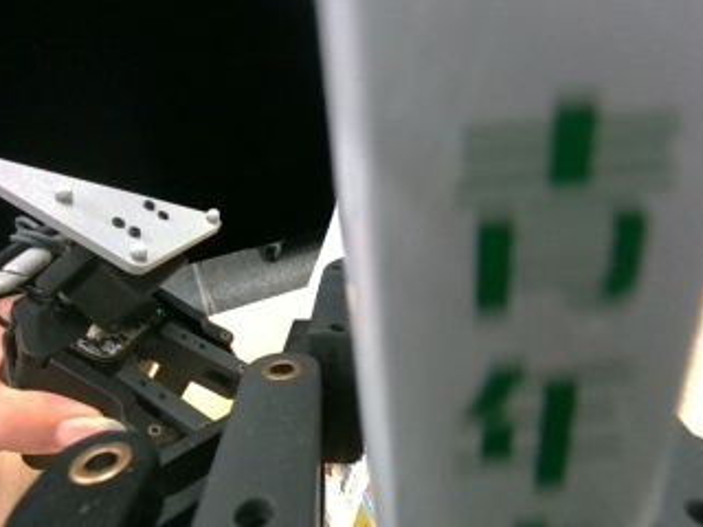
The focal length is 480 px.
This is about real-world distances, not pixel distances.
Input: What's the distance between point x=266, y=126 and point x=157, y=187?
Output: 0.322 m
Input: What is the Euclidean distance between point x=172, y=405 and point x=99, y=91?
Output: 1.091 m
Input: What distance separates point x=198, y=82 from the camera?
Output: 1.150 m
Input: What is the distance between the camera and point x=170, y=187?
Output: 1.249 m
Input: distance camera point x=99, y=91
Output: 1.074 m
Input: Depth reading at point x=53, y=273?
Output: 0.188 m
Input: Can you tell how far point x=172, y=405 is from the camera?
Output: 0.198 m
